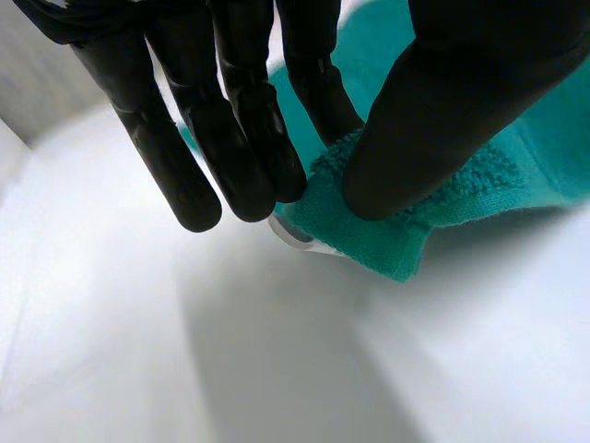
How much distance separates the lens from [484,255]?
0.708 feet

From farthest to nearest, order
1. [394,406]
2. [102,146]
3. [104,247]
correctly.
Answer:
1. [102,146]
2. [104,247]
3. [394,406]

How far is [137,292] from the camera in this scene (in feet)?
0.895

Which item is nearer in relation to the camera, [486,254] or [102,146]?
[486,254]

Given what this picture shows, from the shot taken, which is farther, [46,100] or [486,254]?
[46,100]

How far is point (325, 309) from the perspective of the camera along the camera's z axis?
0.221m

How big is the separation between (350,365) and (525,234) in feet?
0.434

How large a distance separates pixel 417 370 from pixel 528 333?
59 millimetres

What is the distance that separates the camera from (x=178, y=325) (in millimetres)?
243

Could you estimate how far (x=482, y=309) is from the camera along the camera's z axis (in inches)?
7.71

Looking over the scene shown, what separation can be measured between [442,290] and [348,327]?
5.8 cm

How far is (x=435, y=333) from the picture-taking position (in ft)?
0.637

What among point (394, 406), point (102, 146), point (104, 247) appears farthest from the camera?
point (102, 146)

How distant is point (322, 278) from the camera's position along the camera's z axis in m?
0.236

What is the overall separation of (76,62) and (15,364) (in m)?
0.507

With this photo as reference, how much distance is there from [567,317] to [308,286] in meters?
0.141

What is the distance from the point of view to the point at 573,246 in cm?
20.5

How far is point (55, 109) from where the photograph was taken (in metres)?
0.599

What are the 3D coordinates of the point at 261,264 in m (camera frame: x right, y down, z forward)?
(-0.025, 0.028, 0.258)

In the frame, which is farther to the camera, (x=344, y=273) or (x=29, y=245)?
(x=29, y=245)

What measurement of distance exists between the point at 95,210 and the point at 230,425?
0.275 m

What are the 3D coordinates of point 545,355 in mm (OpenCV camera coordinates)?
(121, 64, 174)

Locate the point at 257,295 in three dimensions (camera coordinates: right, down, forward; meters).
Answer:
(-0.025, 0.048, 0.242)
